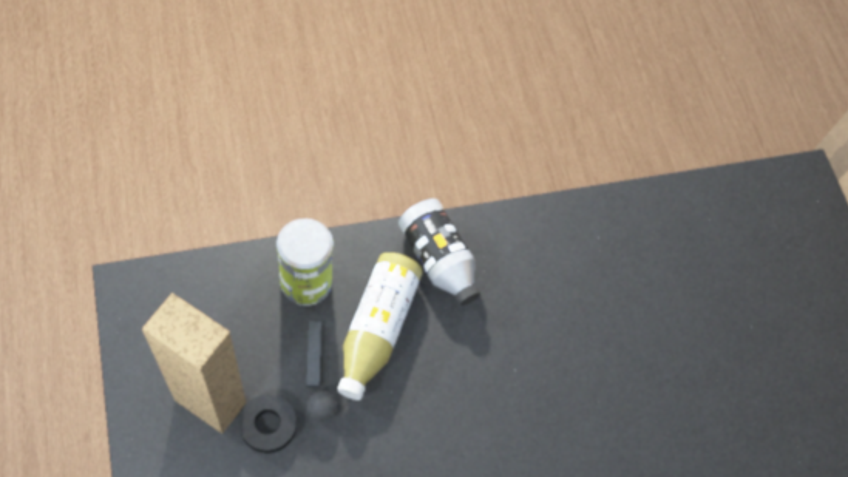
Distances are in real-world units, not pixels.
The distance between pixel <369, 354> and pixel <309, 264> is 132 mm.
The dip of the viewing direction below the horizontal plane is 63 deg.
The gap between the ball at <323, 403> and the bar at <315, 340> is 13 mm.
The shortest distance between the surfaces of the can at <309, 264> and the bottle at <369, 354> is 46 mm.
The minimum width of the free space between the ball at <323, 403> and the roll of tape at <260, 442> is 16 mm.
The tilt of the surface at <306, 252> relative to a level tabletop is 0 deg.
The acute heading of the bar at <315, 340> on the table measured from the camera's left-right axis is 89 deg.
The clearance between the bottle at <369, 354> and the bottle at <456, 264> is 6 mm.
